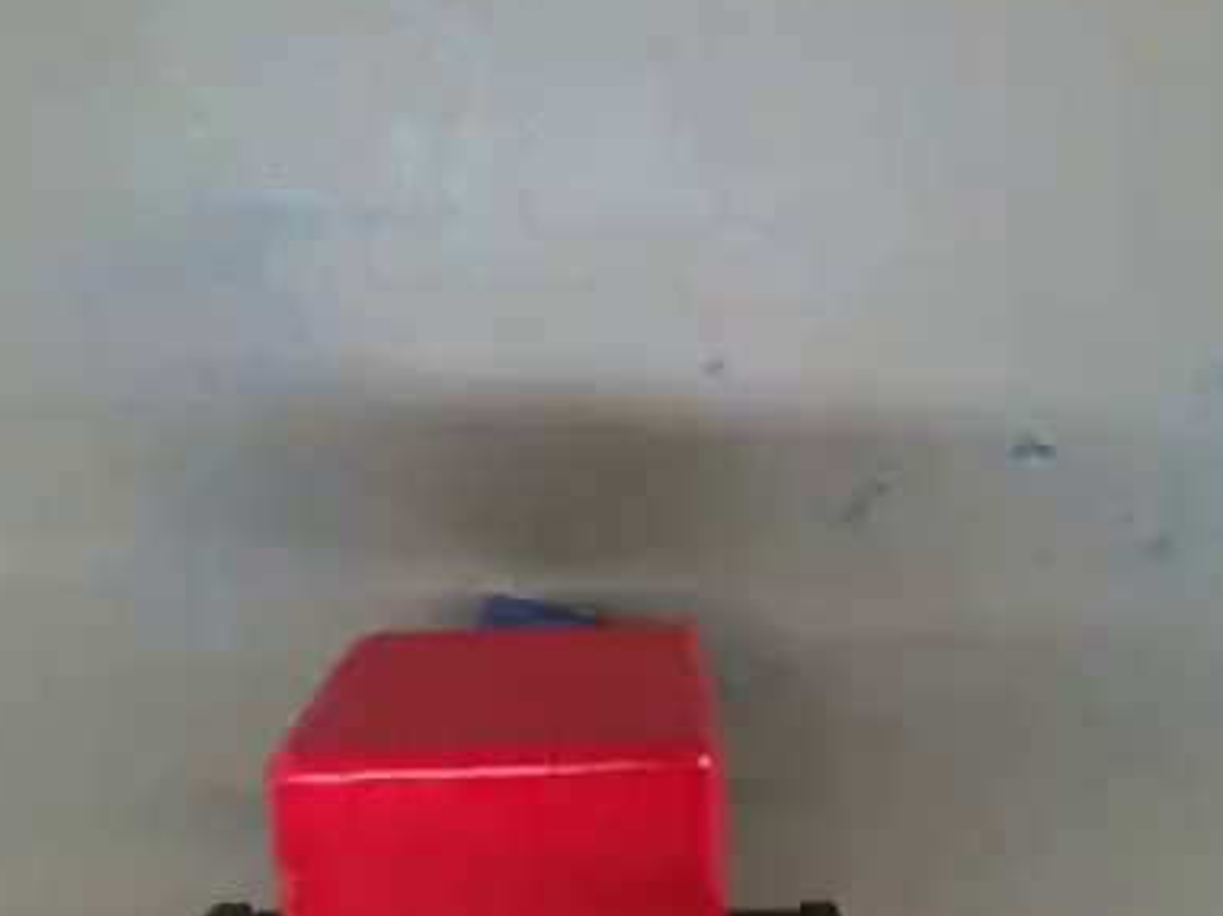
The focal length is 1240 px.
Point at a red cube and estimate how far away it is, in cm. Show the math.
Location: (501, 802)
Opposite edges: (279, 897), (718, 879)
Span in the image = √((718 − 279)² + (897 − 879)²) = 439 px
Actual span ≈ 4.3 cm
Depth = focal length × actual span ÷ span in the image = 1240 × 4.3 ÷ 439 = 12.1 cm
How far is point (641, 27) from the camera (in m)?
0.217
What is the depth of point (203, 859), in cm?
24.7
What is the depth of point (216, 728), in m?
0.241
